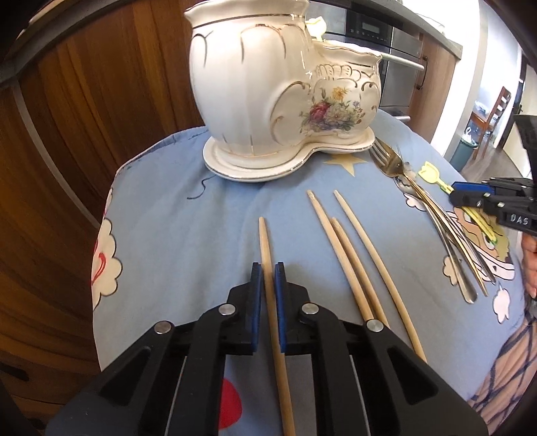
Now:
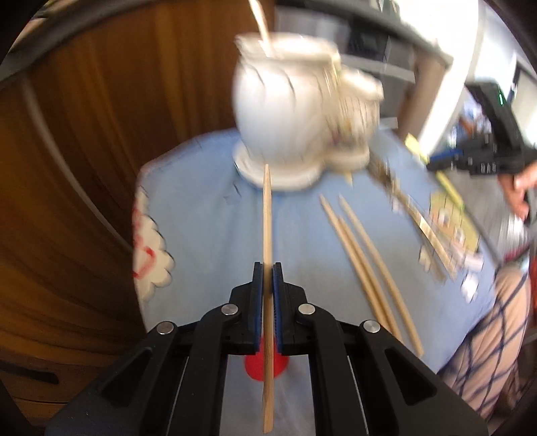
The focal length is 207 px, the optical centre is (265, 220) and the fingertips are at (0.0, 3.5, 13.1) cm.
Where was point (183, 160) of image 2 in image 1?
[152, 156]
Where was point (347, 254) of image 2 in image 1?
[338, 258]
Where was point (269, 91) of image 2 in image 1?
[211, 52]
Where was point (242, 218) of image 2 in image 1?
[200, 218]
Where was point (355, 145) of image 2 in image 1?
[354, 128]
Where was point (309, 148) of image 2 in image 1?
[283, 126]
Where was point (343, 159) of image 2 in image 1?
[339, 145]
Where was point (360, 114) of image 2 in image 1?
[356, 87]
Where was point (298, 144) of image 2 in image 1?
[264, 119]
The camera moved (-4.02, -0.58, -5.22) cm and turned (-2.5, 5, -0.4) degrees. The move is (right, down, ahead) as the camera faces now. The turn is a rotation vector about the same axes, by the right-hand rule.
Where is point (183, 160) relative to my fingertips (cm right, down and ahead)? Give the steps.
Match in image 1: (152, 156)
Lens distortion: too large to triangulate
Depth by eye ≈ 23.8 cm
Right of the camera ≈ -10.4 cm
Down from the camera ≈ -7.5 cm
Offset = (right, down, depth) − fingertips = (-10.4, -7.5, 23.8) − (0.0, 3.5, 13.1) = (-10.4, -11.0, 10.7) cm
Between the fingers? no
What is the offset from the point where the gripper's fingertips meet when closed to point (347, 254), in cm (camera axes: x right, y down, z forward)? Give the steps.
Match in image 1: (338, 258)
Lens distortion: too large to triangulate
Depth by eye ≈ 18.6 cm
Right of the camera ≈ 7.9 cm
Down from the camera ≈ 3.3 cm
Offset = (right, down, depth) − fingertips = (7.9, 3.3, 18.6) − (0.0, 3.5, 13.1) = (7.9, -0.2, 5.5) cm
Between the fingers? no
